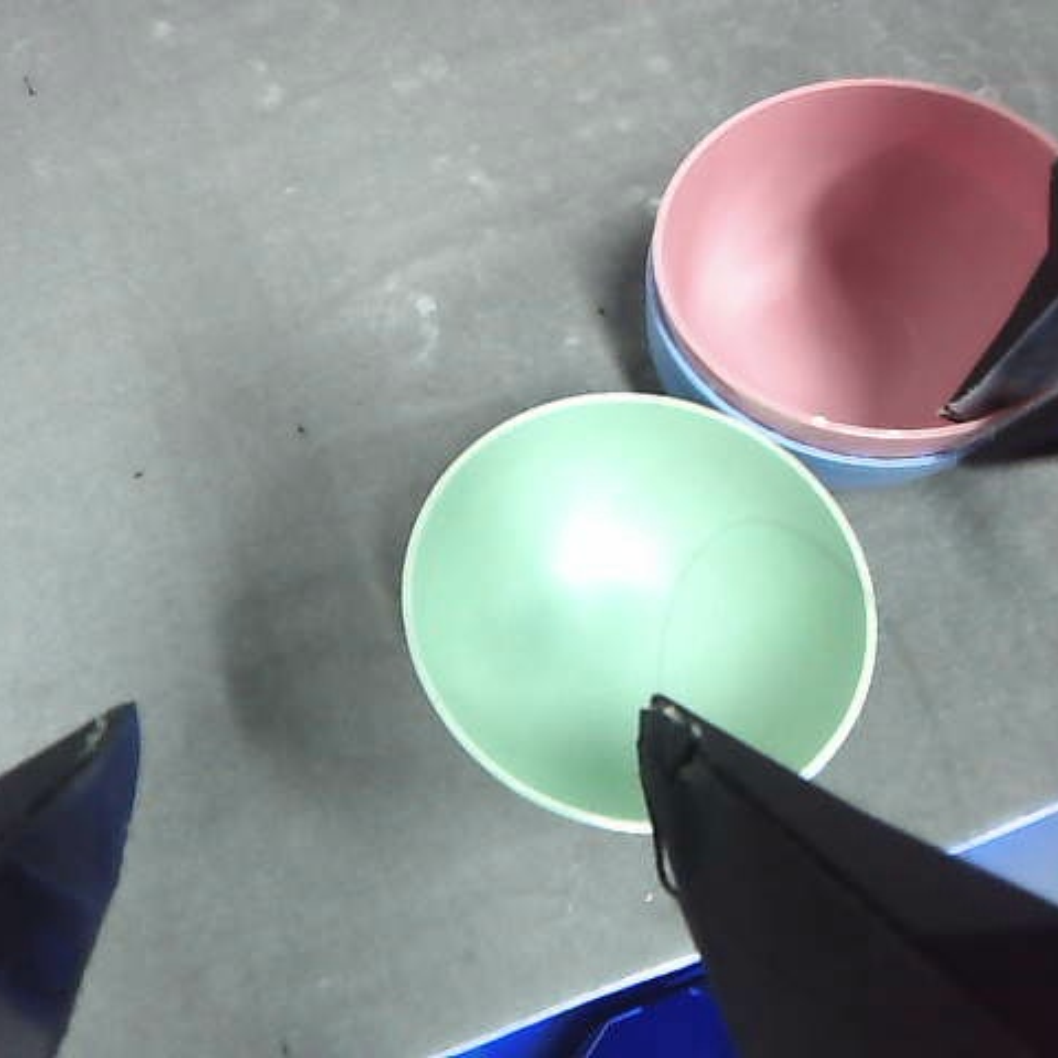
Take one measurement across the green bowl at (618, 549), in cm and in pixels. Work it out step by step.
True size: about 14.6 cm
Edges: (420, 676), (852, 530)
Apparent size = sqrt((852 - 420)^2 + (676 - 530)^2) = 456 px
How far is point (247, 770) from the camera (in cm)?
38.3
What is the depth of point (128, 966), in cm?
35.9
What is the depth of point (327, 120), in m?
0.507
